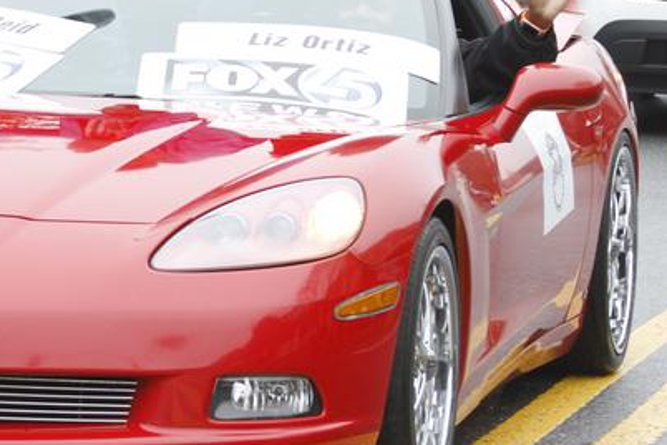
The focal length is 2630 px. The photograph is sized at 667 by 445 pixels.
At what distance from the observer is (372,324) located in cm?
550

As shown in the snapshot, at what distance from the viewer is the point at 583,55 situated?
7874mm

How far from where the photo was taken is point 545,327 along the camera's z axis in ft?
23.4

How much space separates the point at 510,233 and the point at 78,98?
1.12 m

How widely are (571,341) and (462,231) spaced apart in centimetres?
169

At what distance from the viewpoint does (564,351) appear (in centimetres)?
766

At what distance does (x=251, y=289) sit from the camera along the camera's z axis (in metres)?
5.35

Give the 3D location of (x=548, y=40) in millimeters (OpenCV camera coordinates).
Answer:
(564, -478, 6951)

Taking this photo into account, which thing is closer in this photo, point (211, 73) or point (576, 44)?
point (211, 73)

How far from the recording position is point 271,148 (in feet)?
19.3

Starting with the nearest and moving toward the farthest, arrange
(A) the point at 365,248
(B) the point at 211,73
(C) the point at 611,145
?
(A) the point at 365,248 < (B) the point at 211,73 < (C) the point at 611,145

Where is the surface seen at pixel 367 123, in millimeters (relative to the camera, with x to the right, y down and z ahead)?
(82, -239, 6366)

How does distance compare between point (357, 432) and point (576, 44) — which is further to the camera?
point (576, 44)

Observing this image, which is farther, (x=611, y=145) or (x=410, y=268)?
(x=611, y=145)

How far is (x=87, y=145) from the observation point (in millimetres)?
5881

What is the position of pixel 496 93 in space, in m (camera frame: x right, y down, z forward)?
(0.43, -0.34, 6.98)

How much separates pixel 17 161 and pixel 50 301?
57 cm

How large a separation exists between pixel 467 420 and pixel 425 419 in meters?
1.30

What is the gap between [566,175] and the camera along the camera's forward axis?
7.20 meters

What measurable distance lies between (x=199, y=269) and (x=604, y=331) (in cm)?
265

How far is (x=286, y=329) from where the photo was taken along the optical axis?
5.35 meters

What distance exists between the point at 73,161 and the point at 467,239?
944 millimetres

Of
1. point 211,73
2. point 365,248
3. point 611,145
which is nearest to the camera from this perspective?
point 365,248
